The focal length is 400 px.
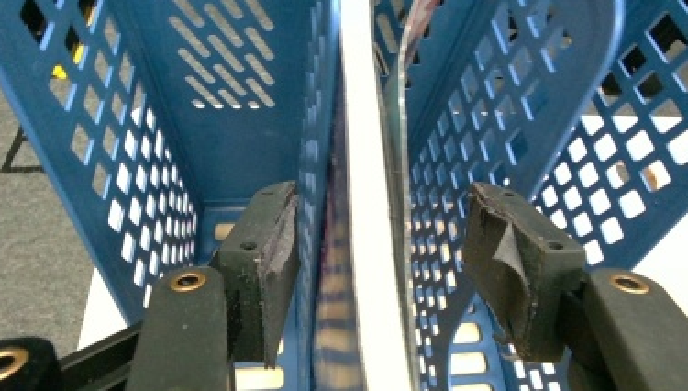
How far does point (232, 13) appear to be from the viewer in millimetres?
190

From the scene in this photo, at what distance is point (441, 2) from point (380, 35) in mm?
34

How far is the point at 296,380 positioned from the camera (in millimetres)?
301

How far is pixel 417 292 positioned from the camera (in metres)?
0.28

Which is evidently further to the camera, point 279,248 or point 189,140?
point 189,140

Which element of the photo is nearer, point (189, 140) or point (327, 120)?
point (327, 120)

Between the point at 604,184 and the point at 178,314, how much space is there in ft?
0.78

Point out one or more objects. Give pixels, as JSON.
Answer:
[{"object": "blue divider", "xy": [316, 112]}]

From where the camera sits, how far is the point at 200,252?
0.34m

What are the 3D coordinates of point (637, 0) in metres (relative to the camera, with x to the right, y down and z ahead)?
(0.146, -0.097, 0.194)

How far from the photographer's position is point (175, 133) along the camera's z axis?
10.14 inches

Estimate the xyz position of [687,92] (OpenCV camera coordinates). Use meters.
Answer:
(0.154, -0.046, 0.175)

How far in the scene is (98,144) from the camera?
152 mm

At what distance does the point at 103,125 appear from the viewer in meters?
0.16

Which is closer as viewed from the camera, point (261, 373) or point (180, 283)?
point (180, 283)

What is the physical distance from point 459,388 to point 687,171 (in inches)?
8.94

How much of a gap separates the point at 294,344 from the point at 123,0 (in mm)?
252

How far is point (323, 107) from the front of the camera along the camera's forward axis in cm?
13.2
